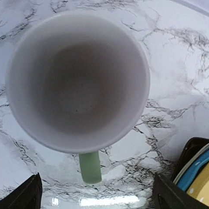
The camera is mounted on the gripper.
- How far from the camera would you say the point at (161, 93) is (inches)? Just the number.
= 8
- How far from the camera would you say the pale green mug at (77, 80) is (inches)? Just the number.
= 6
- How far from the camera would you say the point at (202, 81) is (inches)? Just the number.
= 8
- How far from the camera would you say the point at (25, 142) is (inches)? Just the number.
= 6
